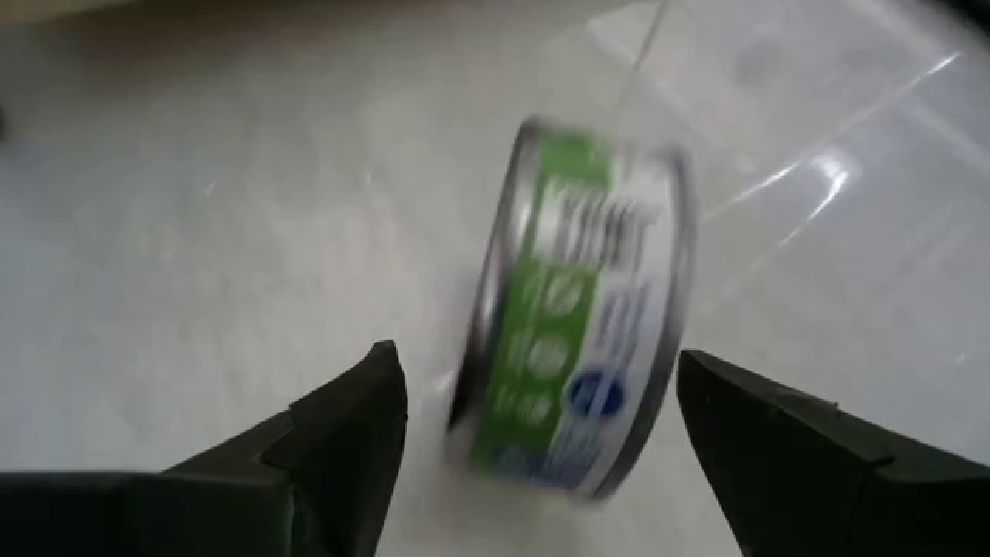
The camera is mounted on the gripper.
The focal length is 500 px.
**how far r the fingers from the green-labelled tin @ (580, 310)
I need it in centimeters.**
2.4 centimeters

